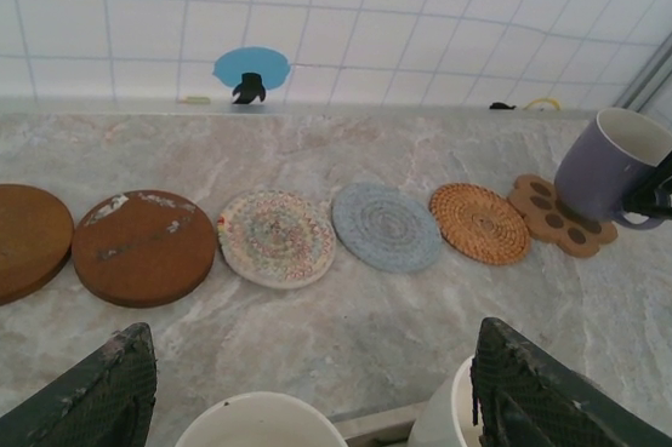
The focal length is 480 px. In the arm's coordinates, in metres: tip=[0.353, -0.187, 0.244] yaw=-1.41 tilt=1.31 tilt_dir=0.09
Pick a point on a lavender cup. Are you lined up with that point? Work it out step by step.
Lavender cup: at (610, 164)
Where the gripper would land if it went straight down: below the image
Gap right in the image ~ 0.316 m
Gap up in the image ~ 0.283 m
Image right, in the arm's axes = (cos(yaw), sin(yaw)) = (cos(-1.41), sin(-1.41)) = (0.160, -0.987)
Image up, in the arm's axes = (-sin(yaw), cos(yaw)) = (0.987, 0.160)
Move = gap right * image right + gap up * image up = 0.316 * (0.160, -0.987) + 0.283 * (0.987, 0.160) = (0.330, -0.267) m
New position = tip + move = (0.353, -0.187) + (0.330, -0.267) = (0.683, -0.454) m
Length of the move = sqrt(0.330**2 + (-0.267)**2) = 0.424 m
Lined up (within 0.02 m)? 0.424 >= 0.02, so no
